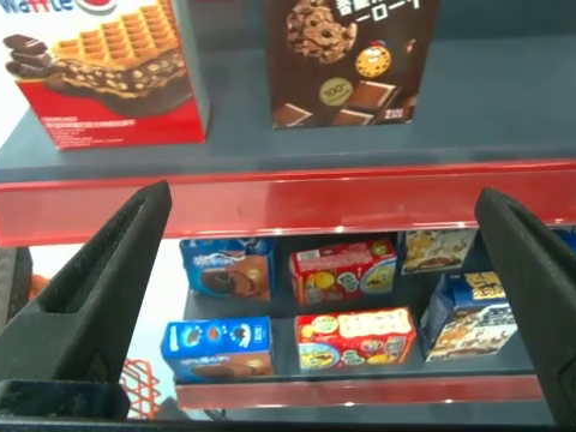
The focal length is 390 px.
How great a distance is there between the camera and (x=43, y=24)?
189 mm

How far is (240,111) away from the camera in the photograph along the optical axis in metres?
0.264

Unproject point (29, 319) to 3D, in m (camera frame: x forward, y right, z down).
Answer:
(0.076, -0.051, 0.020)

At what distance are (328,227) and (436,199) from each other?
67mm

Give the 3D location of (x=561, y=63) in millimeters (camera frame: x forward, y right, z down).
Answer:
(290, 204, -114)

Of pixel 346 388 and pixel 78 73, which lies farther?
pixel 346 388

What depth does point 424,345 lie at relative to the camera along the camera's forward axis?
54.4 centimetres

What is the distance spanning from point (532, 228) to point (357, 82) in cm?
14.7

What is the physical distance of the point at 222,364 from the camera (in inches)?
19.86

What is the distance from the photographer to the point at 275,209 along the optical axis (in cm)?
23.7

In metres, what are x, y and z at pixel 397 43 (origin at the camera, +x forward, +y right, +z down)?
(0.209, 0.059, -0.092)

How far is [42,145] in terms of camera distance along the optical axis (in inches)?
9.75

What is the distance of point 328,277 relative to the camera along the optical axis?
0.569m

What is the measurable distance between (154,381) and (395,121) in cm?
46.7

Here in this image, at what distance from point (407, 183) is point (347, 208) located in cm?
3.8

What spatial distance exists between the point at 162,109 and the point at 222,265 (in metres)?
0.381

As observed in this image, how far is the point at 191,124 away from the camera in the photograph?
23.5 cm

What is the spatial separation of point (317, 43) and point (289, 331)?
454 mm

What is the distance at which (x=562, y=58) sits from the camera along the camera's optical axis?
0.967ft

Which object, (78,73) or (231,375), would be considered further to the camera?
(231,375)

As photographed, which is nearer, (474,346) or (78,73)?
(78,73)
